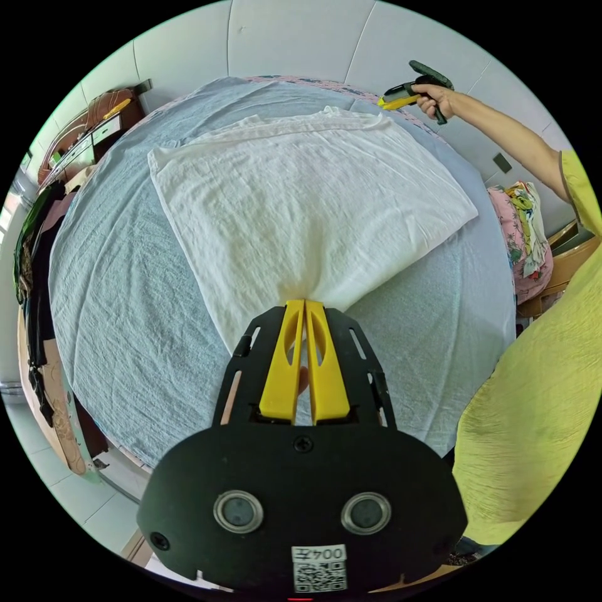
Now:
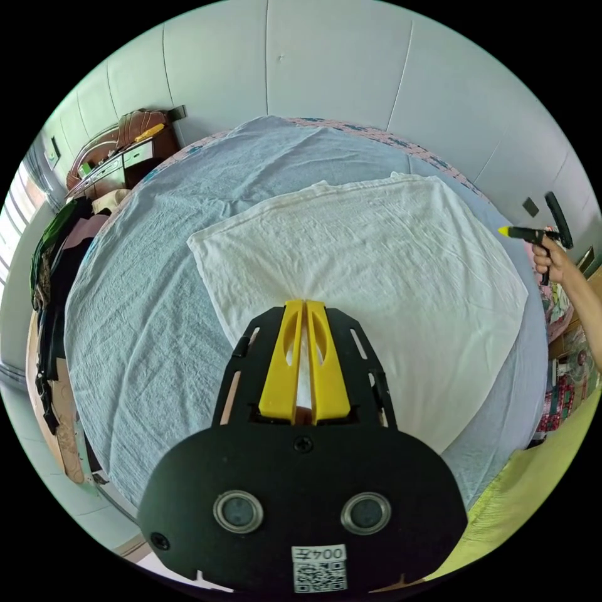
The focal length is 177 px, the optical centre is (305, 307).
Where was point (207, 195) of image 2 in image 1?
[164, 140]
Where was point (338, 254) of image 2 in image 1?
[252, 154]
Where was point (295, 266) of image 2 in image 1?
[217, 164]
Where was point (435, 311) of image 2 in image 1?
[338, 185]
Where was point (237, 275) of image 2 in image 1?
[178, 176]
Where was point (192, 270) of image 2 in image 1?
[149, 184]
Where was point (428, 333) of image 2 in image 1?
[328, 197]
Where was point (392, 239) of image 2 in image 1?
[304, 143]
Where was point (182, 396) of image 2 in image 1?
[130, 263]
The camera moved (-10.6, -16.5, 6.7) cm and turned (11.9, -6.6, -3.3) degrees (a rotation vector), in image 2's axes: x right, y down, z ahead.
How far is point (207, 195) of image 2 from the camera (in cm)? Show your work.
Same point in image 1: (164, 140)
Lens distortion: too large to triangulate
Estimated depth ≈ 32.5 cm
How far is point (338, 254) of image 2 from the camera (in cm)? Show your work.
Same point in image 1: (252, 154)
Lens distortion: too large to triangulate
Estimated depth ≈ 26.4 cm
